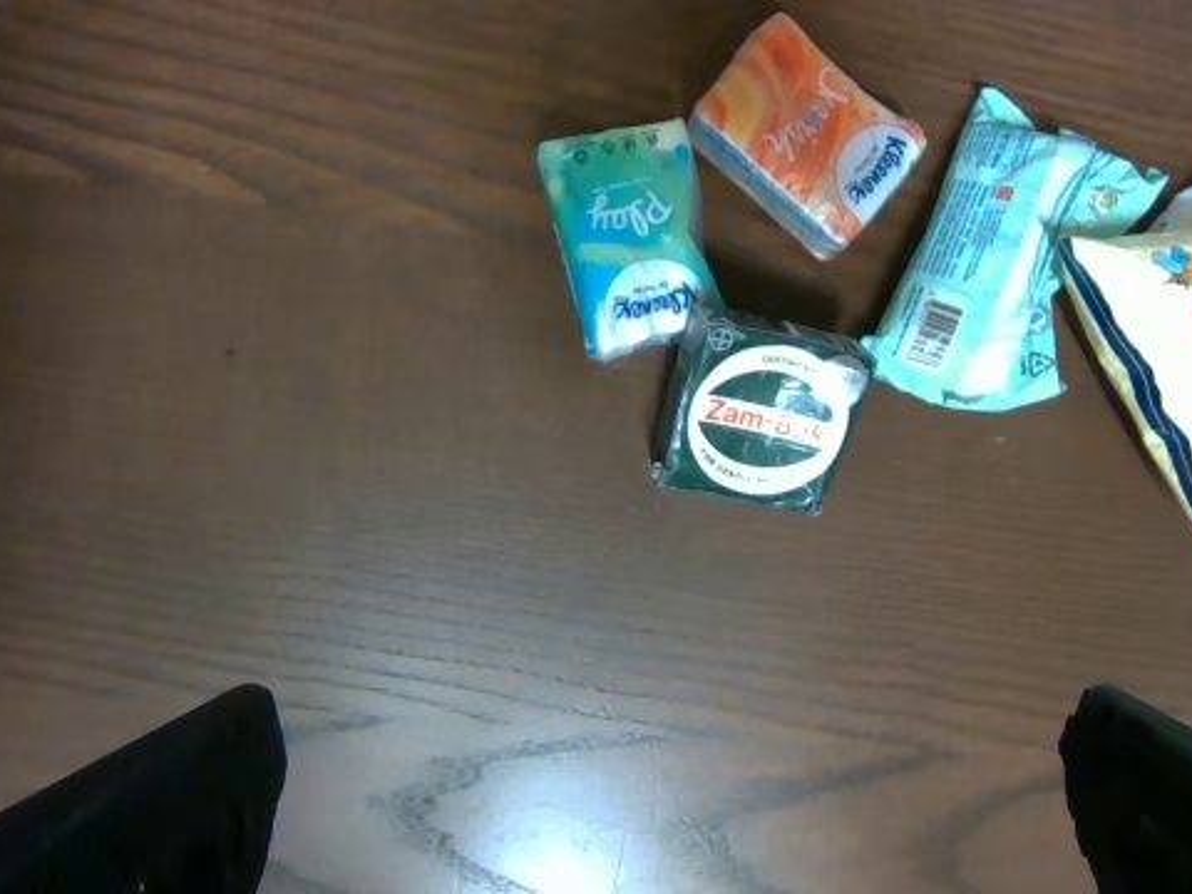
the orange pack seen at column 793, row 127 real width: 7.2 cm.
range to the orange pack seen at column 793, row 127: 28.2 cm.
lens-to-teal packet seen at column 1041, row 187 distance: 29.2 cm.
